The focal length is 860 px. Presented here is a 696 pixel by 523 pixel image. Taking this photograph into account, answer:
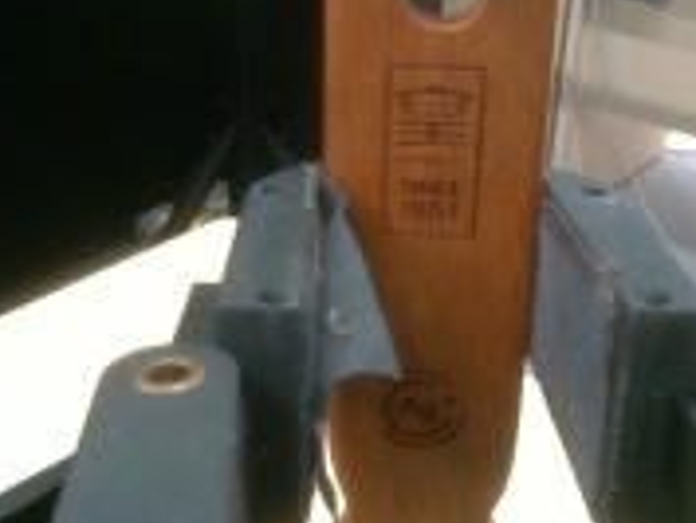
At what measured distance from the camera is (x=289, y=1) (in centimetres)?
145.8

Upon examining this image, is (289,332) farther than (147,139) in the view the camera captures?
No

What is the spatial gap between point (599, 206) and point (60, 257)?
1.530m

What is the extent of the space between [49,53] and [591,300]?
1.401 meters

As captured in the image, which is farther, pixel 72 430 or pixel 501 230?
pixel 72 430

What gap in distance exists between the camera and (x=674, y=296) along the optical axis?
76 mm

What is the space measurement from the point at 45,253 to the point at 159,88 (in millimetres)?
351

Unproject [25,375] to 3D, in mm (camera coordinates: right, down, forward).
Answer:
(-224, 78, 602)

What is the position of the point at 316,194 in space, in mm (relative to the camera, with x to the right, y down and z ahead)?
(-3, -7, 94)

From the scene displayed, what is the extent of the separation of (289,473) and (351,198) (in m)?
0.030

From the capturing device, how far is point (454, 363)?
0.097 meters

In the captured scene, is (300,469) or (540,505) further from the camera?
(540,505)

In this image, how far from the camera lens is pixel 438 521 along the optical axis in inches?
4.03

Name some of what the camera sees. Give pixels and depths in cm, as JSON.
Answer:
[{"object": "spatula handle", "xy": [446, 123], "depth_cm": 8.9}]

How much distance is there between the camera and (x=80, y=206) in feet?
4.932

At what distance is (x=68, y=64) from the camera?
1.374 m

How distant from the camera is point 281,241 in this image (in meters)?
0.086

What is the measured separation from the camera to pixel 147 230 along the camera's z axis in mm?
1618
